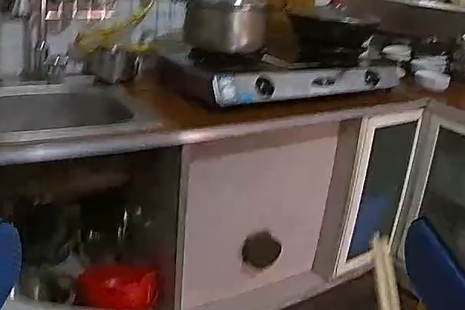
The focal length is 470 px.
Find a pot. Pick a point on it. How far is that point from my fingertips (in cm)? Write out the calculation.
Where the fingertips would meet: at (208, 213), depth ≈ 13.1 cm
Pot: at (224, 19), depth ≈ 124.7 cm
Ahead = object depth − fingertip depth = 124.7 − 13.1 = 111.6 cm
Right of the fingertips ≈ 4.0 cm
Down from the fingertips ≈ -22.5 cm
Total distance = √(ahead² + right² + down²) = √(111.6² + 4.0² + (-22.5)²) = 113.9 cm
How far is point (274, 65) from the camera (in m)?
1.311
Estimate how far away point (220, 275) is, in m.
1.278
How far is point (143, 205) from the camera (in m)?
1.249
